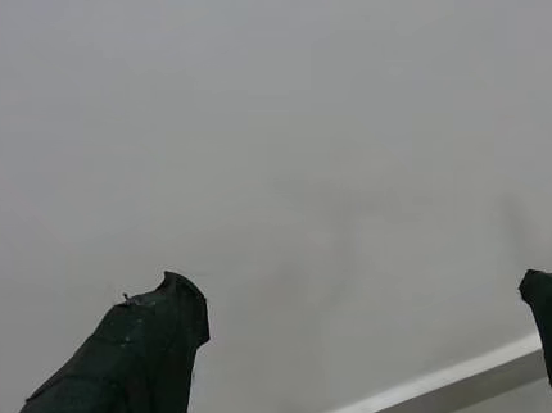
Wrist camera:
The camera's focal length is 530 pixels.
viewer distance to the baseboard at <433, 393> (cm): 67.1
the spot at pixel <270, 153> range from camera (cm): 43.9
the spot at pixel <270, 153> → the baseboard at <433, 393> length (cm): 43.1
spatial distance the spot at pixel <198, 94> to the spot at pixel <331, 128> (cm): 10.9
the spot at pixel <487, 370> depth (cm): 65.5
